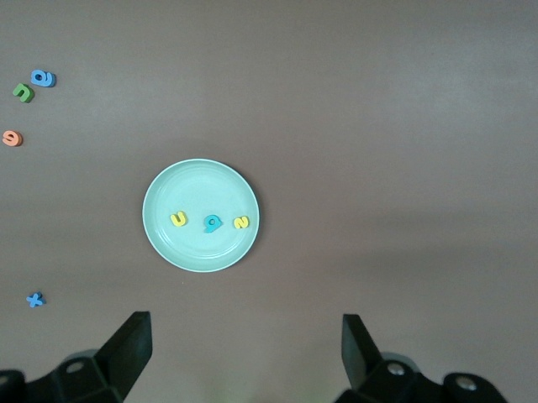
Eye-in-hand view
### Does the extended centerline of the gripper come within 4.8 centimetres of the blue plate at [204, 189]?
No

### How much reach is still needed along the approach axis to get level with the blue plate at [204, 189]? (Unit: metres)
Around 0.407 metres

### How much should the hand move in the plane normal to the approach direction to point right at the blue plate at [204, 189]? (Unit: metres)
0.100 metres to the left, then 0.036 metres up

